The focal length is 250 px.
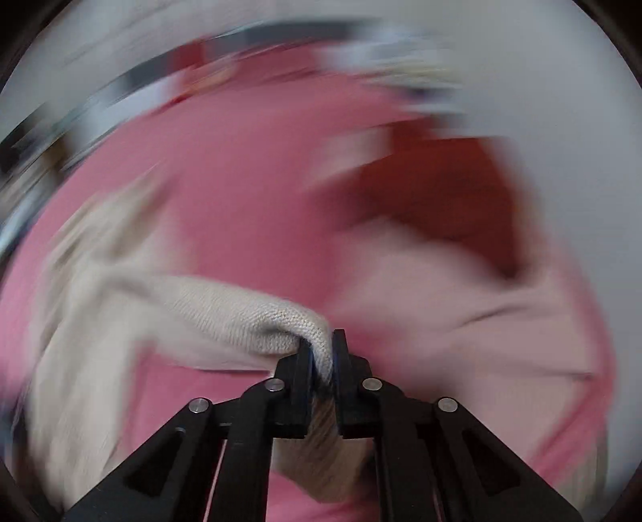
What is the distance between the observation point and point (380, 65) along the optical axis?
1145 millimetres

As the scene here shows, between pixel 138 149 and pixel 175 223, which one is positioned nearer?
pixel 175 223

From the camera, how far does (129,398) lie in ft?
0.510

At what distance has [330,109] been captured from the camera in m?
0.522

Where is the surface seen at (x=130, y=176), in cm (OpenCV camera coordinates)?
(-44.4, -22.3, 41.3)

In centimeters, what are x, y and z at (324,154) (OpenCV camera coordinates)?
(0.5, -18.8, 36.5)

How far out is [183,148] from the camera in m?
0.450

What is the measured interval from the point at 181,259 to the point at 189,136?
44.4 cm

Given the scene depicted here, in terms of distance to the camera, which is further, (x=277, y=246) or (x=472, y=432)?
(x=277, y=246)

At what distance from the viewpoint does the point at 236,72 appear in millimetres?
1006

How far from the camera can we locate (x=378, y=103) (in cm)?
55.6

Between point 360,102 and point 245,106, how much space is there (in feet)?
1.111

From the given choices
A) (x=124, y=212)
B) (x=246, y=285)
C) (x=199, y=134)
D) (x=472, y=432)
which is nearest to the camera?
(x=472, y=432)

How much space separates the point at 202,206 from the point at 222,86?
3.657ft

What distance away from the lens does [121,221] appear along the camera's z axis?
0.304 meters

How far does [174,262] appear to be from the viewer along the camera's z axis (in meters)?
0.252

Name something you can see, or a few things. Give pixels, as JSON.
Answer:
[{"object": "light pink garment", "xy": [462, 321]}]

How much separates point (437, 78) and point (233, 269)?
167.4 cm
